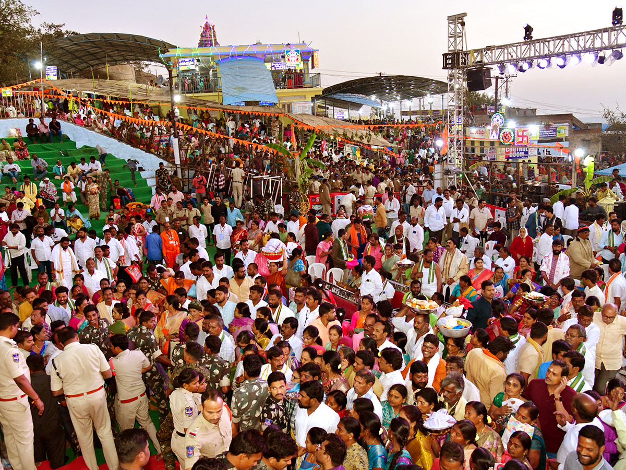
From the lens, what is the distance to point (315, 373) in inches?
178

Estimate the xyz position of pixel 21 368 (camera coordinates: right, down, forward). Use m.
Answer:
(-2.59, 1.19, 4.74)

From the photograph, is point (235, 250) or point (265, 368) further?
point (235, 250)

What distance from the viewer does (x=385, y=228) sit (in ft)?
38.9

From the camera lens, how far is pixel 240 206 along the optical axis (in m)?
13.8

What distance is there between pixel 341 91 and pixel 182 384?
3273 cm

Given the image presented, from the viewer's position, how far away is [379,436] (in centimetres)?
389

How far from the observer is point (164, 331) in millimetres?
6043

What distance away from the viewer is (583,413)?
3.80 meters

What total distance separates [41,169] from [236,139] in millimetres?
7086

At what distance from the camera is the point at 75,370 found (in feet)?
15.6

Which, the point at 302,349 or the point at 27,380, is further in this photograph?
the point at 302,349

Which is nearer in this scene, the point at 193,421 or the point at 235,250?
the point at 193,421

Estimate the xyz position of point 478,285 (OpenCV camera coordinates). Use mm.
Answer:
(2337, 710, 7516)

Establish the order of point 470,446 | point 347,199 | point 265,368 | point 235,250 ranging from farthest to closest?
point 347,199
point 235,250
point 265,368
point 470,446

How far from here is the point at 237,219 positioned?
454 inches

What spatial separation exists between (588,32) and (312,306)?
43.3 ft

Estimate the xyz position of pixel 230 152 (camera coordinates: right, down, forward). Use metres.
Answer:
(-2.83, -2.81, 18.25)

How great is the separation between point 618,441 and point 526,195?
37.1 ft

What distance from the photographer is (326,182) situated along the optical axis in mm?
14711

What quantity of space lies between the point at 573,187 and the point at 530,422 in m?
12.1

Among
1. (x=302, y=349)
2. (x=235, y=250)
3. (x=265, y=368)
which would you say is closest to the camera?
(x=265, y=368)

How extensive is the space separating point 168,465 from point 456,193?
10502 mm
